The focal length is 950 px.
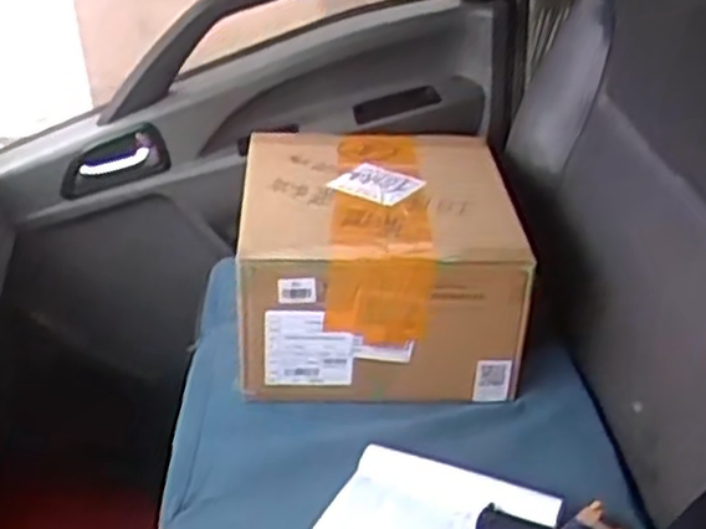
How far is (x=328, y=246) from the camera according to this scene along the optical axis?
105.2cm

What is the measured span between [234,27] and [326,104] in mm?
183

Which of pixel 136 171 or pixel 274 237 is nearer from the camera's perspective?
pixel 274 237

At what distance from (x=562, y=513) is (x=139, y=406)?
836 mm

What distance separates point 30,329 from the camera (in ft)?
4.725

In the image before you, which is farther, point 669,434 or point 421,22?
point 421,22

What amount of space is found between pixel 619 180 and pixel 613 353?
19.6cm

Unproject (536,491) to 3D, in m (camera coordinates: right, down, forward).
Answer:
(0.184, 0.228, 0.951)

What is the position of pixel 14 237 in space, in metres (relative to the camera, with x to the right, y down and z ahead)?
(-0.471, -0.037, 1.338)

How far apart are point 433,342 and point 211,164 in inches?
19.16

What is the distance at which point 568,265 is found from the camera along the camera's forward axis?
1078 millimetres

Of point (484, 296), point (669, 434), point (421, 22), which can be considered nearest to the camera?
point (669, 434)

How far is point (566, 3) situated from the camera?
1.324 metres

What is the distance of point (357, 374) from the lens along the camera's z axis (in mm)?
1089

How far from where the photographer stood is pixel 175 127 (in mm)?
1363

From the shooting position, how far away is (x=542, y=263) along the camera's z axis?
1.084 metres

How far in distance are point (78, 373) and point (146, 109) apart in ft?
1.411

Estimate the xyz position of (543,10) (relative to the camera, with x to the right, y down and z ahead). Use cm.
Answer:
(26.6, -35.5, 132.1)

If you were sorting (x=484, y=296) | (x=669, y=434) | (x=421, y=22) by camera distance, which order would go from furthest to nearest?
1. (x=421, y=22)
2. (x=484, y=296)
3. (x=669, y=434)

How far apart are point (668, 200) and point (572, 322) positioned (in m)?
0.175

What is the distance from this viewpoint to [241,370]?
1.070 m

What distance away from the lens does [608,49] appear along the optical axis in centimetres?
118.1
